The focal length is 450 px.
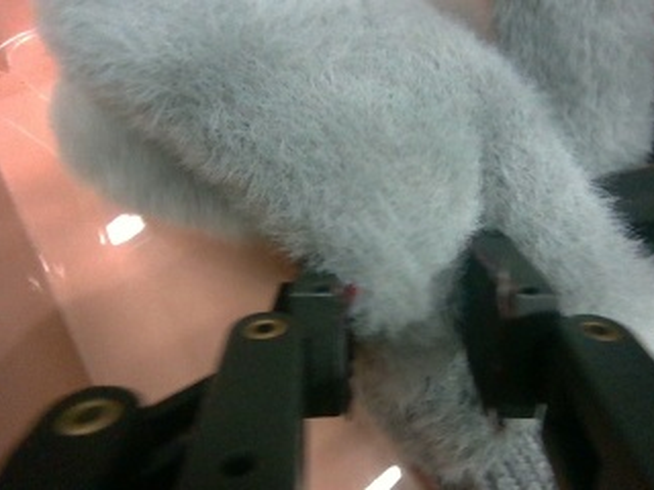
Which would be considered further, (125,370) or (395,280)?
(125,370)

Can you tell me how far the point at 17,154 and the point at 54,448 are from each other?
0.137m

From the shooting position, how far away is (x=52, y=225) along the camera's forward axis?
15.3 cm

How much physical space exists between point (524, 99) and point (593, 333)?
0.171ft

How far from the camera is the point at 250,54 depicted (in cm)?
8.6

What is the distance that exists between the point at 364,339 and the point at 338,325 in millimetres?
17

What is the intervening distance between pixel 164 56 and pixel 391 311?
6.5 centimetres

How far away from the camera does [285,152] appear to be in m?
0.086

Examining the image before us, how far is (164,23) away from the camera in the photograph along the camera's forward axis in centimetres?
8.6

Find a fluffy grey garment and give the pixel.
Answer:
(360, 154)

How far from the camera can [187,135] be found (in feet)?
0.286

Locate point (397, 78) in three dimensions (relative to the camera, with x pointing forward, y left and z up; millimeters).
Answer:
(88, -14, 33)

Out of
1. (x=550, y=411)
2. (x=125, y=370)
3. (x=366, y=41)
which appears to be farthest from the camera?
(x=125, y=370)

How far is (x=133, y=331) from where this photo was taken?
0.486 feet

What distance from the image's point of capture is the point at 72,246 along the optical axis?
0.153 m

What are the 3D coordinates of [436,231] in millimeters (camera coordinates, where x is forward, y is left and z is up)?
(88, -22, 3)

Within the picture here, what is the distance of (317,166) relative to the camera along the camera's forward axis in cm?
8.6

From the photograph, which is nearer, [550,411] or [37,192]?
[550,411]
